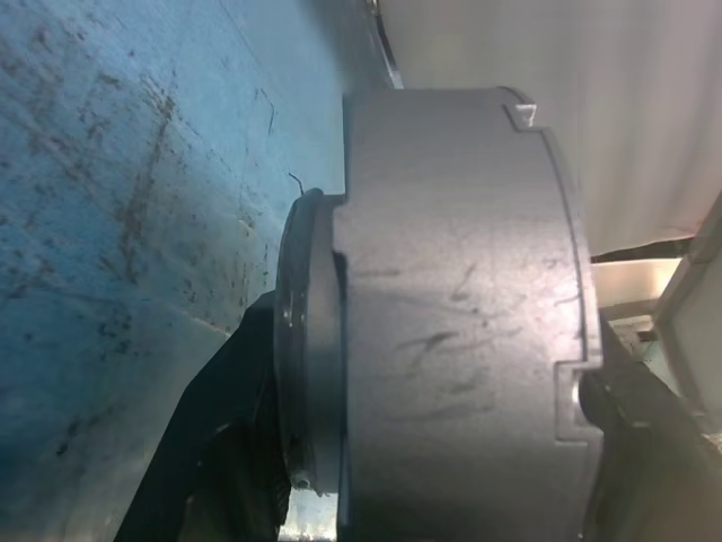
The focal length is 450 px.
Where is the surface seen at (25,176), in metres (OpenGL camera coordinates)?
(-0.065, 0.019, -0.084)

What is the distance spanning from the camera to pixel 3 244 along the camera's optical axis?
0.078 meters

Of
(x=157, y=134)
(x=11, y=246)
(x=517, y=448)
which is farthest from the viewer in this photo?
(x=157, y=134)

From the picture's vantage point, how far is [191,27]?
156mm

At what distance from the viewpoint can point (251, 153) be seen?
0.596 ft

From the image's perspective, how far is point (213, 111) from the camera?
16.0 centimetres

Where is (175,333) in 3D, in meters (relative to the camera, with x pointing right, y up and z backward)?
(-0.047, -0.015, -0.113)

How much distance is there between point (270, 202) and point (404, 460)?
0.488ft

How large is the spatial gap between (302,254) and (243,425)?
0.026 metres

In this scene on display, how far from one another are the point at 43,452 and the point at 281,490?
0.139ft

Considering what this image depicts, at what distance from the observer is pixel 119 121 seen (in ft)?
0.364

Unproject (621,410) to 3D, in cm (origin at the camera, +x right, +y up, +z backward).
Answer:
(3.6, -1.9, -6.0)

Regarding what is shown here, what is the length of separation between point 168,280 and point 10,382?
0.046m

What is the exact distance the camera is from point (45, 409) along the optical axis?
78 millimetres

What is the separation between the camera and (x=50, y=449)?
0.077 meters

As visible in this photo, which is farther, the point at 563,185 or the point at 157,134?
the point at 157,134

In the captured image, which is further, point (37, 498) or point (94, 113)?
point (94, 113)

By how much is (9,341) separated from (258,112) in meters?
0.149

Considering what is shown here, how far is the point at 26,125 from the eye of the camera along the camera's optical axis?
8.7 cm

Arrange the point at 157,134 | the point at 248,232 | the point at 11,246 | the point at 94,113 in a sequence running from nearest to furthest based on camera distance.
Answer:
the point at 11,246 < the point at 94,113 < the point at 157,134 < the point at 248,232

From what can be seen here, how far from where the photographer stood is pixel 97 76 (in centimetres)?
10.7

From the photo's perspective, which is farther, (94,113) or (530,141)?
(94,113)

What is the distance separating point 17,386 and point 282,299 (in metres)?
0.050
